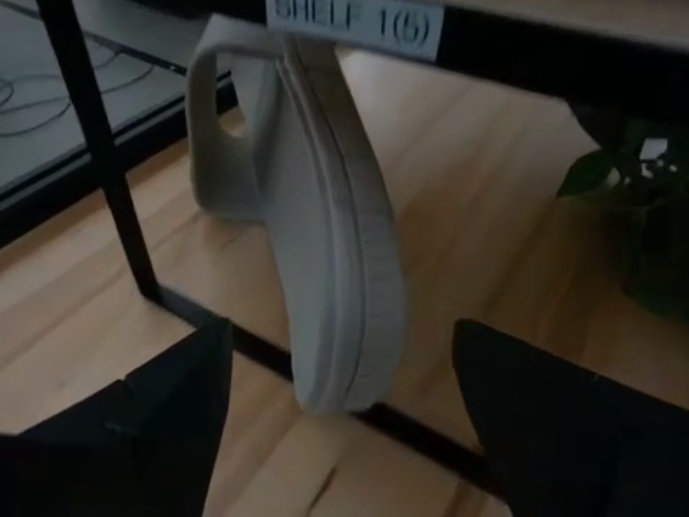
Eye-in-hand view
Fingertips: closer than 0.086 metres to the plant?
no

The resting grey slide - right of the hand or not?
no

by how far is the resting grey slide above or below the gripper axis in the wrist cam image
0.021 metres up

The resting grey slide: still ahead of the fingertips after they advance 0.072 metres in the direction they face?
yes

